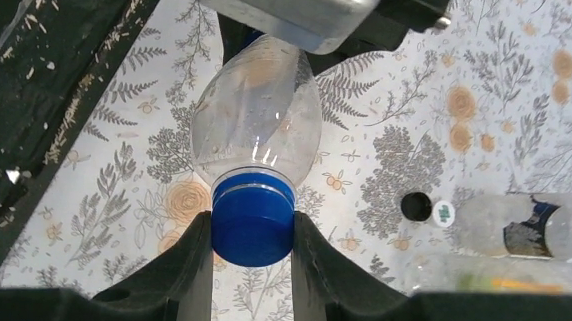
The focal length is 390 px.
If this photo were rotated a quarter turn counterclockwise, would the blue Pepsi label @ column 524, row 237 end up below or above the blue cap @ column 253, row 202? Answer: Above.
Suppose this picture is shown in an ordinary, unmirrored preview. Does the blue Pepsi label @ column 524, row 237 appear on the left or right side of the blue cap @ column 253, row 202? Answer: Right.
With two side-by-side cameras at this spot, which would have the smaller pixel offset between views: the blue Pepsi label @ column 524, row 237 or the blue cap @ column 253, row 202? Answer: The blue Pepsi label.
